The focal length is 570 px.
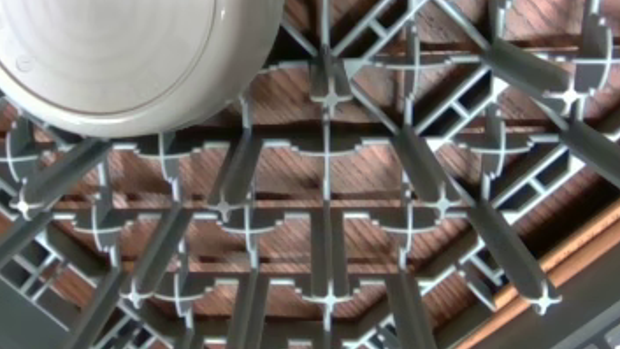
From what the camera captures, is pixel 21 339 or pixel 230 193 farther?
pixel 21 339

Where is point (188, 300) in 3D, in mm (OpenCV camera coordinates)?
(-64, 66, 294)

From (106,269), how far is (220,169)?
0.09 meters

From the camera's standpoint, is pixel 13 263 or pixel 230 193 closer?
pixel 230 193

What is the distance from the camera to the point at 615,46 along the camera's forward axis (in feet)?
0.85

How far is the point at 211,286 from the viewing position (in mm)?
300

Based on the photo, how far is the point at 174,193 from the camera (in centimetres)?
28.0

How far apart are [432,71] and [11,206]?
22.5 centimetres

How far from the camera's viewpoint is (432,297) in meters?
0.31

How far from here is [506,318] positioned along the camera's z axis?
286 mm

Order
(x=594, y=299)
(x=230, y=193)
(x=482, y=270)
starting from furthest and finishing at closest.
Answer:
(x=482, y=270) > (x=594, y=299) > (x=230, y=193)

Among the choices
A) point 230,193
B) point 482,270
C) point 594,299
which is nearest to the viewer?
point 230,193

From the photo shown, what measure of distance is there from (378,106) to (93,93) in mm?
134

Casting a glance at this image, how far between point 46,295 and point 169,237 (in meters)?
0.10

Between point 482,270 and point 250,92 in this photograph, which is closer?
point 250,92

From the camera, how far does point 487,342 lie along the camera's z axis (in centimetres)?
28.7

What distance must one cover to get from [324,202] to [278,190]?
24 mm

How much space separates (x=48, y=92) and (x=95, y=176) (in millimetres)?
101

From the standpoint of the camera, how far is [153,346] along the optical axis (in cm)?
31.7

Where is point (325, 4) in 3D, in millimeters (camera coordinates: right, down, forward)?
(6, -73, 247)

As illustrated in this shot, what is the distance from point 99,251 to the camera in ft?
0.99

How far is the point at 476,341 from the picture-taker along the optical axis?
0.960 ft

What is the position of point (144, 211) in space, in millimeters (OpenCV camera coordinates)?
(-85, 19, 286)
